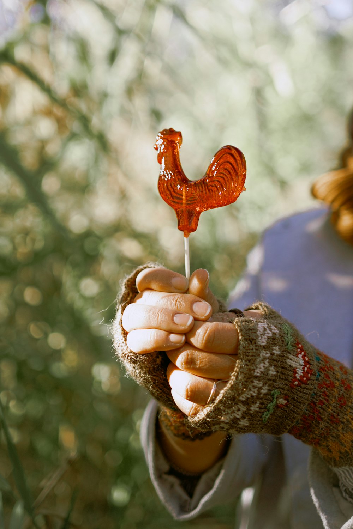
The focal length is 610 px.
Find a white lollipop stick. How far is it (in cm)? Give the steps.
Location: (186, 257)
Endpoints: (186, 237), (187, 280)
Span in the image = sqrt((187 - 186)^2 + (280 - 237)^2) = 43 px
Real span: about 2.8 cm
Distance from the camera = focal length * real span / span in the image = 610 * 2.8 / 43 = 39.7 cm
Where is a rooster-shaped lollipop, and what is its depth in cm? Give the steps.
Location: (201, 189)
Endpoints: (154, 147), (228, 204)
Span in the image = sqrt((228 - 154)^2 + (204 - 147)^2) = 93 px
Real span: about 6.2 cm
Distance from the camera = focal length * real span / span in the image = 610 * 6.2 / 93 = 40.7 cm
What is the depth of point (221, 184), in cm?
40.3
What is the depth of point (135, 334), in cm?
39.5
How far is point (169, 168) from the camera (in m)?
0.406
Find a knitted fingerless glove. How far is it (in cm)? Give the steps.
Location: (152, 367)
Endpoints: (121, 286), (180, 437)
Span in the image = sqrt((180 - 121)^2 + (437 - 286)^2) = 162 px
Real span: about 11.1 cm
Distance from the camera = focal length * real span / span in the image = 610 * 11.1 / 162 = 41.8 cm
